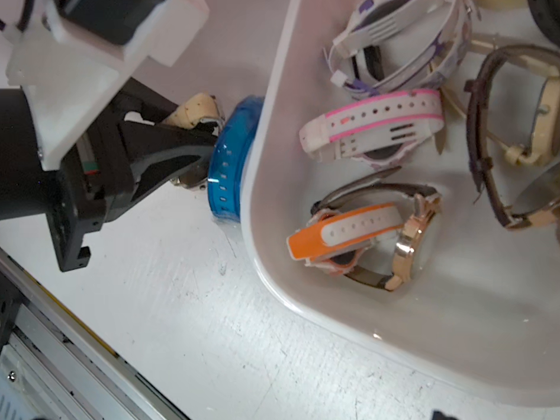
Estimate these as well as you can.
real length of the watch at column 373, row 131? Measure in millimetres. Answer in JSON.

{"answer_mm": 70}

Give me the direct distance from the watch at column 373, row 131 to the white storage box at column 539, row 328. Measure in millimetres. Answer in JSON.

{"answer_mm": 112}

